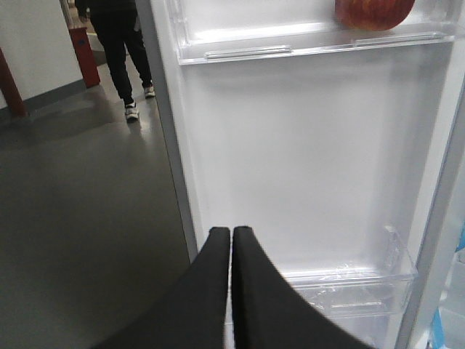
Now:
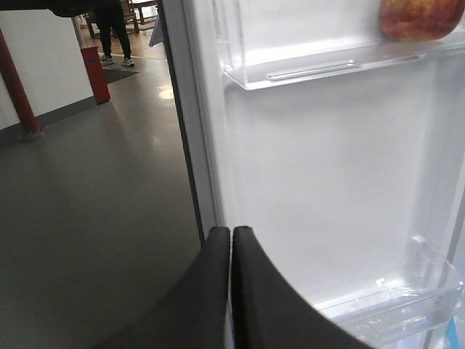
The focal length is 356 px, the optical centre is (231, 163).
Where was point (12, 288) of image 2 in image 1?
[1, 273]
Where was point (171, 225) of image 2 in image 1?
[160, 210]
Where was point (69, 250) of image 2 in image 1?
[57, 235]
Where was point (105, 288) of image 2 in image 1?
[94, 273]
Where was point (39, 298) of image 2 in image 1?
[28, 283]
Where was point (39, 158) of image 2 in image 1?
[28, 142]
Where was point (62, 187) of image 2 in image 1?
[50, 172]
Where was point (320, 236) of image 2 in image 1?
[295, 227]
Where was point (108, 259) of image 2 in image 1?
[97, 245]
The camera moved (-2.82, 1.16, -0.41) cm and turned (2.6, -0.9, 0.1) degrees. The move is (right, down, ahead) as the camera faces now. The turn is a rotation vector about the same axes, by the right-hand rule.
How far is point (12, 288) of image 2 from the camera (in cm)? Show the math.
Match in image 1: (1, 273)
Lens distortion: small
Without the rotation = (1, 273) rotated by (-2.6, 0.9, -0.1) degrees = (6, 290)
Disparity in x = 6 - 12 = -6 px, too small to triangulate
Depth ≈ 153.9 cm
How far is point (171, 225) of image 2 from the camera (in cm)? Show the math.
Match in image 1: (160, 210)
Lens distortion: small
Without the rotation = (160, 210) rotated by (-2.6, 0.9, -0.1) degrees = (165, 226)
Disparity in x = 165 - 171 = -6 px, too small to triangulate
Depth ≈ 178.8 cm
